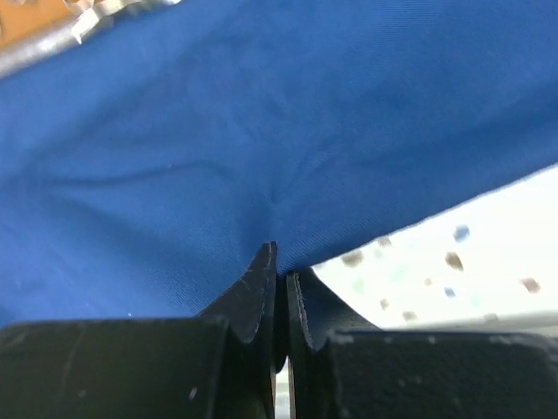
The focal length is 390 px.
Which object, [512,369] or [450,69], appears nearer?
[512,369]

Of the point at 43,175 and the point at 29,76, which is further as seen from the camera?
the point at 43,175

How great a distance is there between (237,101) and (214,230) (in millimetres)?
108

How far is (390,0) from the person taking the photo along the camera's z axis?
239 millimetres

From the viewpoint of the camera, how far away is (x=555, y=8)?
220 millimetres

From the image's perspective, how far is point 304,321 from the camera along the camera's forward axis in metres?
0.08

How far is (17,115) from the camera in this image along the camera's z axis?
0.34 metres

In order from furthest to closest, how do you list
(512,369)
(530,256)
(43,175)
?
(43,175) > (530,256) > (512,369)

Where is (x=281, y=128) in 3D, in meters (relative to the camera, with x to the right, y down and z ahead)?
(0.002, -0.060, 0.291)

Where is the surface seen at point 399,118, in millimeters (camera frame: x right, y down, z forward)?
(83, -62, 265)

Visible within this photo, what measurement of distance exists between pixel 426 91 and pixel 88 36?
0.826ft

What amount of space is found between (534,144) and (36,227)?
1.378ft

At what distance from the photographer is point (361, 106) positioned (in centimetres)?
27.1

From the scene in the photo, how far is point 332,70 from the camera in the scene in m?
0.27

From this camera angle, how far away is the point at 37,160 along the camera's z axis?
355 mm

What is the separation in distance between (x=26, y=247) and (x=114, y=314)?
11.4cm

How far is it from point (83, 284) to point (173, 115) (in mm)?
191

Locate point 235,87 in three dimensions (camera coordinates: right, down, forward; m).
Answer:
(-0.032, -0.090, 0.288)

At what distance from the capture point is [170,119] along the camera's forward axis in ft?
1.02

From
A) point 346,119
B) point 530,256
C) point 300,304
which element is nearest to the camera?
point 300,304

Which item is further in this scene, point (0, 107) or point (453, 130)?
point (0, 107)

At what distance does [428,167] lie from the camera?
0.26 metres

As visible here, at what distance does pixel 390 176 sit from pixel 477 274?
0.13 metres
